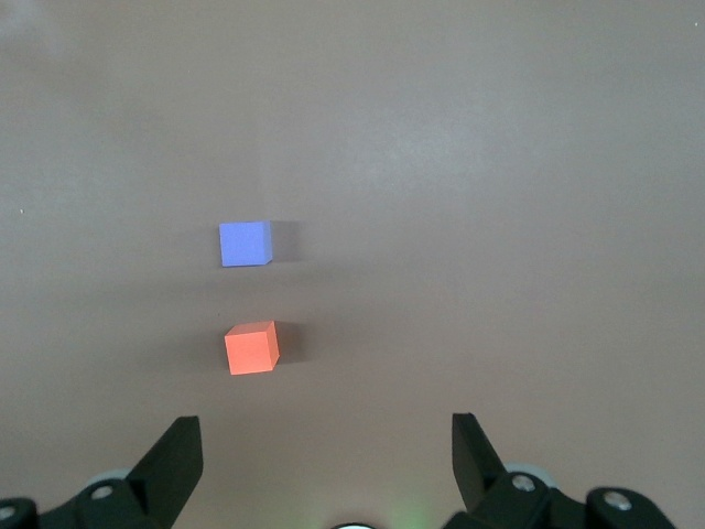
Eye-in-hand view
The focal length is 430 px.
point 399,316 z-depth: 67.4 cm
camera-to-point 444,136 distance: 63.0 cm
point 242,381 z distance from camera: 69.5 cm
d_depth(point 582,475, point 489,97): 9.6 cm
